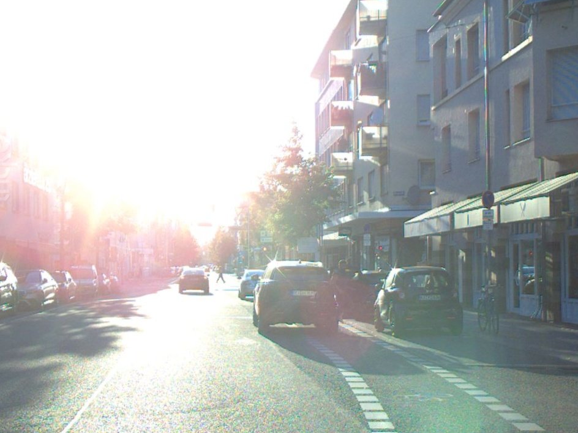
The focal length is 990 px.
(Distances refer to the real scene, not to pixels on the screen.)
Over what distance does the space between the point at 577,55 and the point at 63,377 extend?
1544 centimetres

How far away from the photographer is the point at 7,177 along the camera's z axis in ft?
163

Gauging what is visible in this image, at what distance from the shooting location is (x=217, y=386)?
1288 cm

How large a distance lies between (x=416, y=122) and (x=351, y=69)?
526 inches

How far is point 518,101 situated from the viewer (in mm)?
29257

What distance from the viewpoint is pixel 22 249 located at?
52735mm

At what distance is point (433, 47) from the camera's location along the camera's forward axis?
3978 cm

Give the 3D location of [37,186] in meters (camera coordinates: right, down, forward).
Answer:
(-15.87, -1.81, 62.49)

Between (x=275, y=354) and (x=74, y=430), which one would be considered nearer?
(x=74, y=430)

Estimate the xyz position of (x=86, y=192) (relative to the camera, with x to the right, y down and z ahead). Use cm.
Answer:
(-1005, -113, 4918)

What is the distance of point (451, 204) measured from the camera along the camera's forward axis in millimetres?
36083

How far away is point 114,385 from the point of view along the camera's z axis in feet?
42.4

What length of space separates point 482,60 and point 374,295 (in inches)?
345

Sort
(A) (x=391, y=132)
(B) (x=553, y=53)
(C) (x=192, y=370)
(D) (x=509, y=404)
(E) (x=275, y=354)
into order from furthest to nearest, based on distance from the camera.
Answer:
(A) (x=391, y=132) > (B) (x=553, y=53) > (E) (x=275, y=354) > (C) (x=192, y=370) > (D) (x=509, y=404)

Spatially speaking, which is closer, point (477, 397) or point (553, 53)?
point (477, 397)

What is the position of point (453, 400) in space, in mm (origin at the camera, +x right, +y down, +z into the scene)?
(1955, 2094, 11681)

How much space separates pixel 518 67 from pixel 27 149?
128 feet

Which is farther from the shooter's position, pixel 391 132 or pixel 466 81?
pixel 391 132

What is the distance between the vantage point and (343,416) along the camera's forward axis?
406 inches

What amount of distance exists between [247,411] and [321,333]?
1310 centimetres

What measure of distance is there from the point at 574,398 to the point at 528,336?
33.4 ft

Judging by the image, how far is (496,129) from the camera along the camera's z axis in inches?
1224

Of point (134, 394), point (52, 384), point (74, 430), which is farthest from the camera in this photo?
point (52, 384)
